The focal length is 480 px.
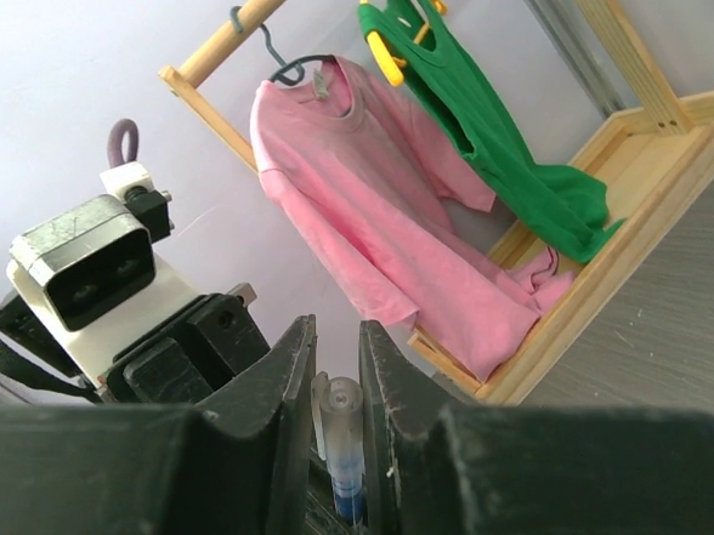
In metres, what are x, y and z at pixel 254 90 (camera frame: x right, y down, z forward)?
(-0.148, -0.255, 0.683)

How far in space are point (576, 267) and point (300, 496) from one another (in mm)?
680

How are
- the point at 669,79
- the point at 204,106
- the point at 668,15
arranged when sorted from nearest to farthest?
the point at 204,106 → the point at 668,15 → the point at 669,79

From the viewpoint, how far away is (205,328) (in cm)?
19.2

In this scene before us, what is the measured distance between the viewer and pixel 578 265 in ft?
2.25

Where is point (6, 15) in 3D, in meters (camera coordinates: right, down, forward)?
(-0.436, -0.314, 0.580)

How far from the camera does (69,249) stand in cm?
16.3

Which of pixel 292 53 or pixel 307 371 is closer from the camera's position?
pixel 307 371

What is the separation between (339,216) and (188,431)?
1.543 feet

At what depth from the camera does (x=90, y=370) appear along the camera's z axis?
0.19 m

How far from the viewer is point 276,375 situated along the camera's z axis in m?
0.10

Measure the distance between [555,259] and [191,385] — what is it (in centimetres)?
67.5

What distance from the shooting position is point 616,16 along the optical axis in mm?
677

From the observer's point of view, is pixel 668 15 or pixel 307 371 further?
pixel 668 15

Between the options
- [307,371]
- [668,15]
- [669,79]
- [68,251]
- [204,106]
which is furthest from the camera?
[669,79]

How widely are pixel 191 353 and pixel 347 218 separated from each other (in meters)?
0.33

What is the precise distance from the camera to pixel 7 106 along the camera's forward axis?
595mm

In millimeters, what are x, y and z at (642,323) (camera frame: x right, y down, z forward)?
(336, 66, 564)

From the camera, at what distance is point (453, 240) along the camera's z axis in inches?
27.93

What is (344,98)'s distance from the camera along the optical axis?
2.114 ft

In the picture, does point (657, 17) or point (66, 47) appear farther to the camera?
point (657, 17)

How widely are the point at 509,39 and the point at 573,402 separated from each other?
597 millimetres

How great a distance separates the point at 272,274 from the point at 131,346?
0.54 m
